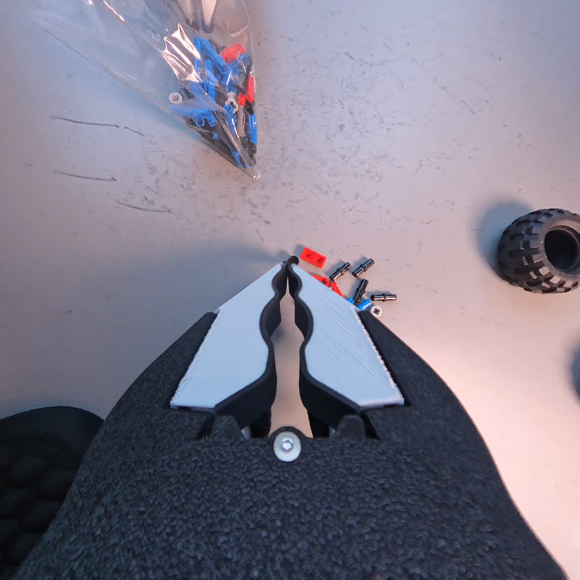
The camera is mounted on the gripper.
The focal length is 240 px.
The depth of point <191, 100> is 0.138 m.
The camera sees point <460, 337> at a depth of 0.169 m.
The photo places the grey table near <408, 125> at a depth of 0.179 m.
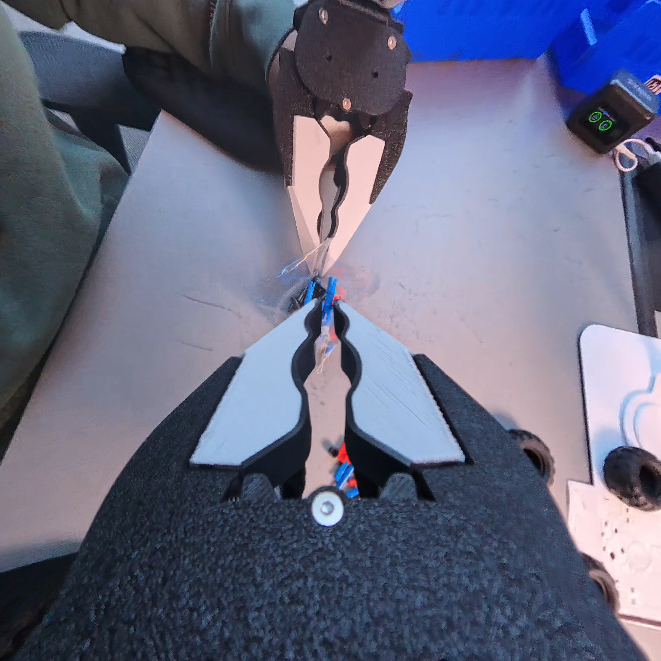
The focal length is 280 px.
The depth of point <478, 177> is 0.338 m.
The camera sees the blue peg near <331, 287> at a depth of 0.168 m.
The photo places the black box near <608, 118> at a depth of 0.368 m.
